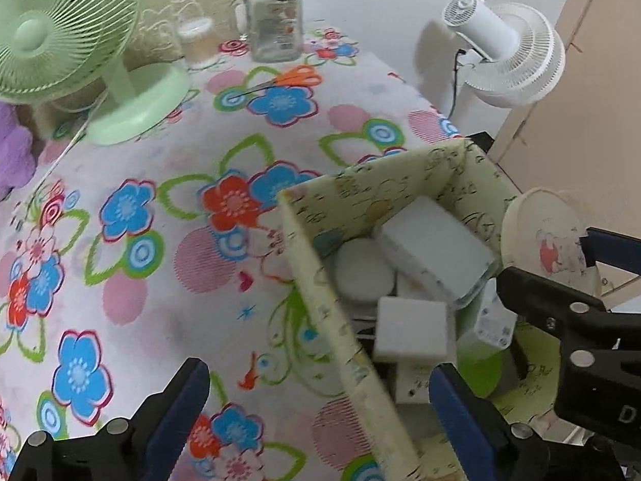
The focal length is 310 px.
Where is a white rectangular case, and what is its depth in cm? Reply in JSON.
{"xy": [436, 247], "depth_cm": 20.3}
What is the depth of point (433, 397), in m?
0.108
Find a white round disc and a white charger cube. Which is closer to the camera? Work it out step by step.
White round disc: at (361, 271), depth ≈ 23.4 cm
White charger cube: at (410, 329), depth ≈ 18.5 cm
Comparison: 18.5 < 23.4
Closer: white charger cube
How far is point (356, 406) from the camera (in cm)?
16.9
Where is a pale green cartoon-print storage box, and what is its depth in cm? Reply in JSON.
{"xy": [334, 308], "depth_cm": 15.4}
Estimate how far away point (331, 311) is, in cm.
15.3
